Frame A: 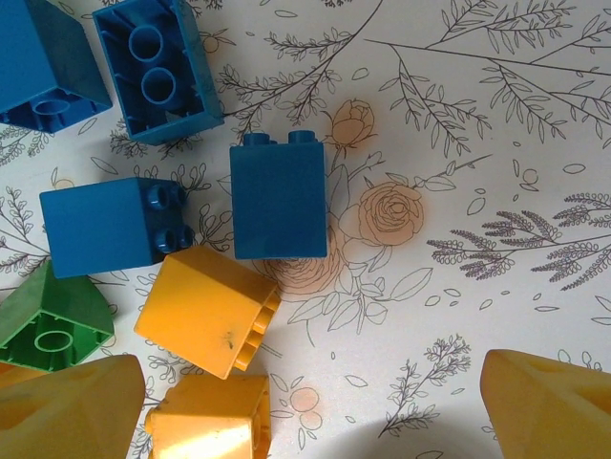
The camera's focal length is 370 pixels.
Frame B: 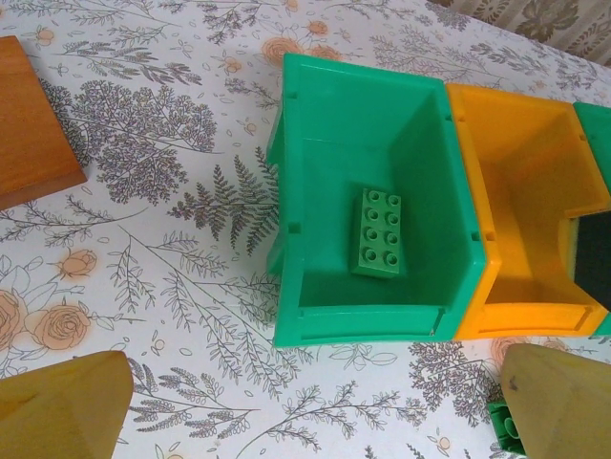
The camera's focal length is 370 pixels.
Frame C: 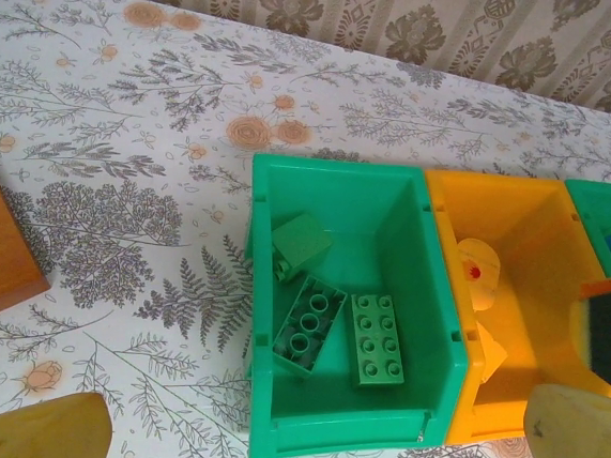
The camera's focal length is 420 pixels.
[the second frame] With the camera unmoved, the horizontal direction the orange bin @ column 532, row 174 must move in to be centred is left.
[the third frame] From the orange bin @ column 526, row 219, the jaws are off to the left as seen in the photo.
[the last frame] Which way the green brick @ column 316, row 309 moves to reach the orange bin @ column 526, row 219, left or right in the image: right.
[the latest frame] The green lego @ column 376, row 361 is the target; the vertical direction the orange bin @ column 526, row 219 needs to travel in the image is down.
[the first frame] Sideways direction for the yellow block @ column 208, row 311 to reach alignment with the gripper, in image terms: right.
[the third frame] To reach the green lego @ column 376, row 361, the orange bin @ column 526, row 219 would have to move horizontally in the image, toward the left.
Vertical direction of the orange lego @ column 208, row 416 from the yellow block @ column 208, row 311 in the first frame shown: down
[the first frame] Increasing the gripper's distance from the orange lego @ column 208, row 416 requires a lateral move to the right.
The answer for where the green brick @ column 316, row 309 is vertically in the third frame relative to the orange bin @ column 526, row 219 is down.
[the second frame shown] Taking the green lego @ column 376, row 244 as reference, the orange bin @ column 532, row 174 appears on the right side in the photo.
